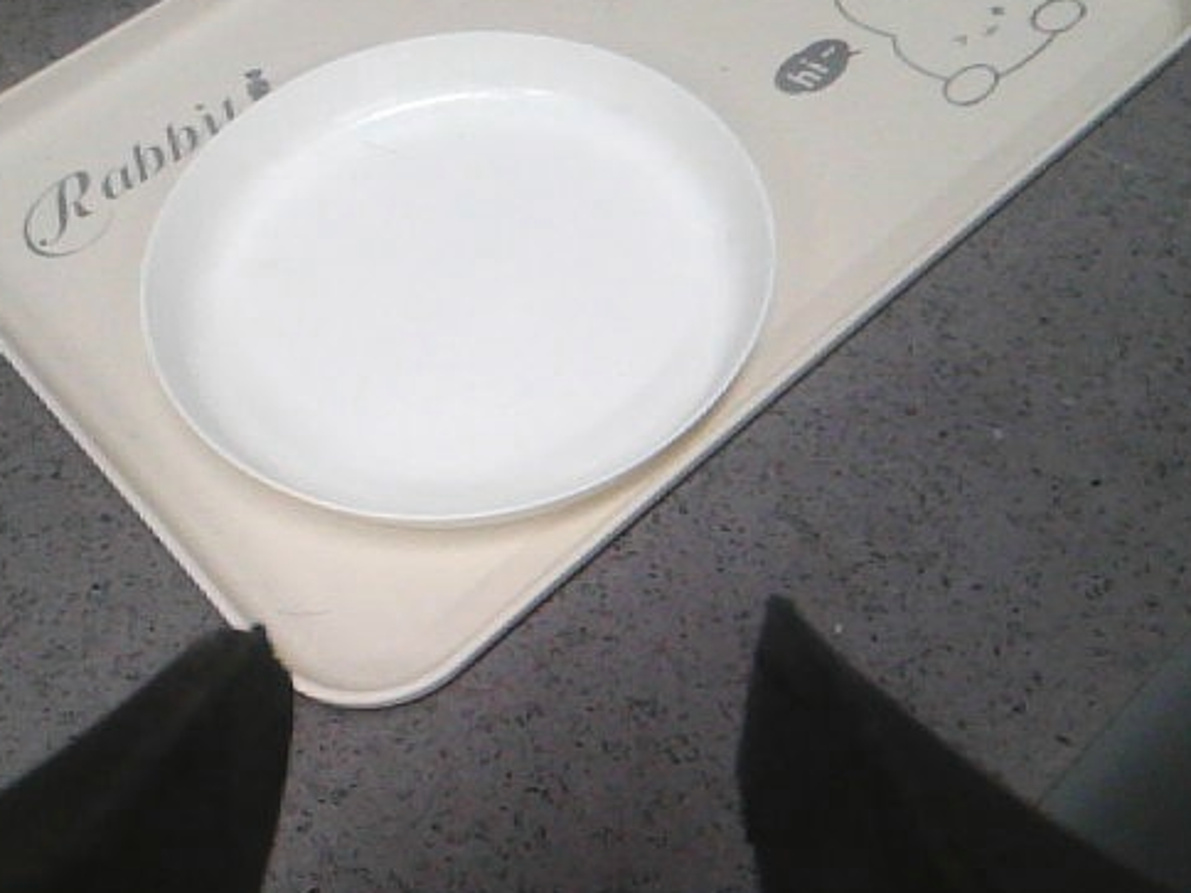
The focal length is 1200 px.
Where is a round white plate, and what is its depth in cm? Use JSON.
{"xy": [461, 274], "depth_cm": 36.7}
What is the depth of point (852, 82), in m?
0.401
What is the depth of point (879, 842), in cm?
8.9
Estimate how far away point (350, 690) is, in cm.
29.8
